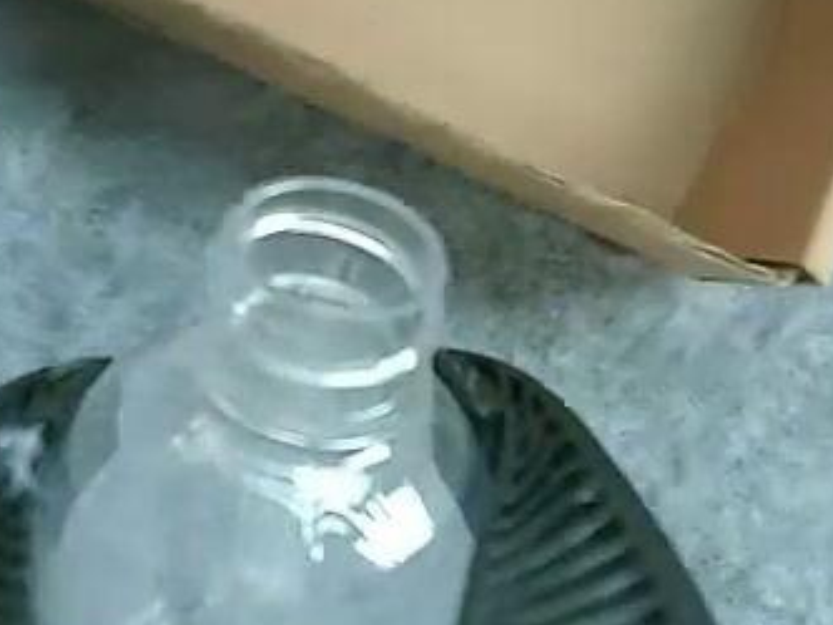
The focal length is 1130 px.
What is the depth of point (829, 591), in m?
0.221
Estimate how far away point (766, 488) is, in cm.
22.1
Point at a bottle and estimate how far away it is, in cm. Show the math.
Position in the image: (259, 543)
Endpoints: (61, 473), (467, 473)
Apparent size = 467 − 61 = 406 px
Actual size ≈ 3.8 cm
Distance = focal length × actual size ÷ apparent size = 1130 × 3.8 ÷ 406 = 10.6 cm
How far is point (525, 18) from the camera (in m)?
0.225
